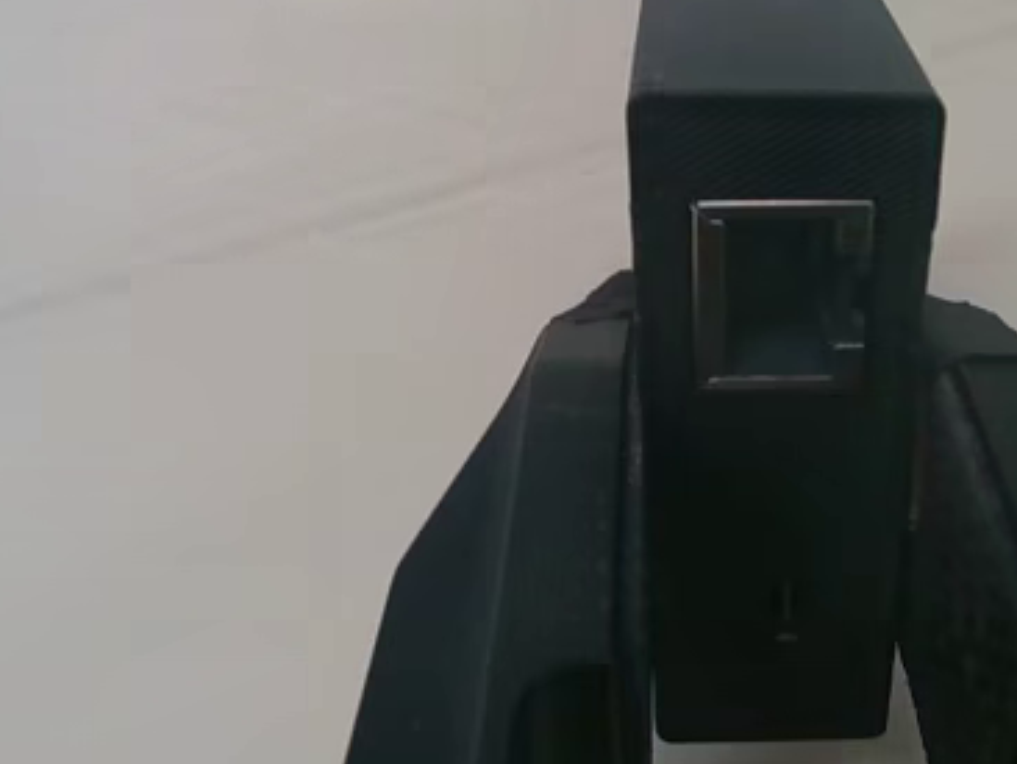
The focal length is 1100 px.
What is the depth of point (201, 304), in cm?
18.2
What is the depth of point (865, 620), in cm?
8.2
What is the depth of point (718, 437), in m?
0.08
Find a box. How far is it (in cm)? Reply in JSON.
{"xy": [784, 193], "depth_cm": 7.2}
